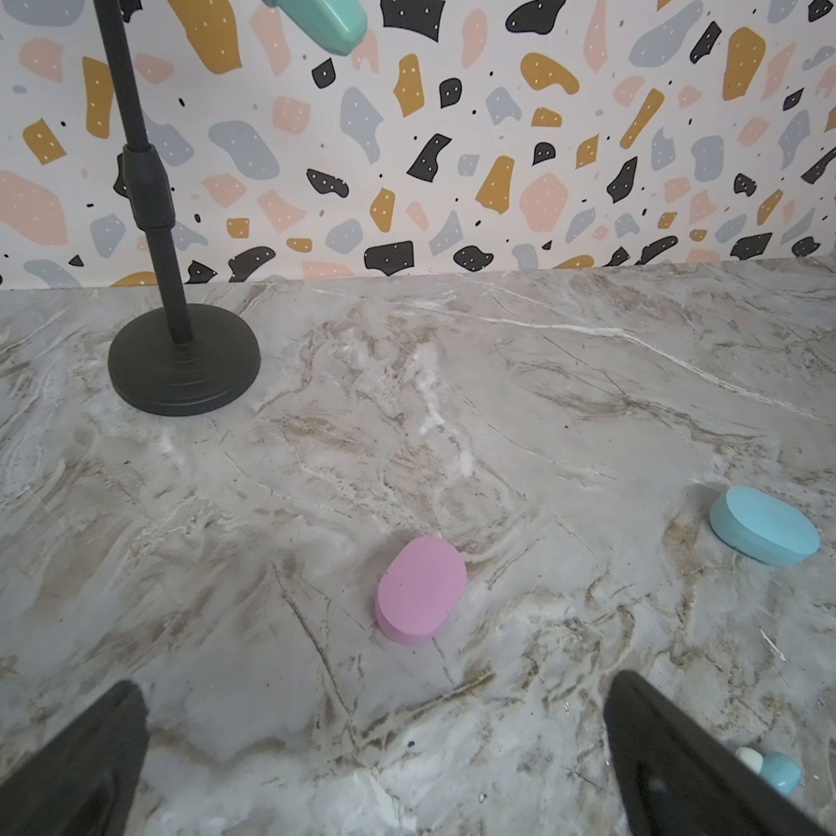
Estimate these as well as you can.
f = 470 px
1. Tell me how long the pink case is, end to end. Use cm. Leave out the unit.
6.0
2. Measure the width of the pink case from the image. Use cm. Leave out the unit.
4.0
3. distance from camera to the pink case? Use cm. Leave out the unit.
25.8
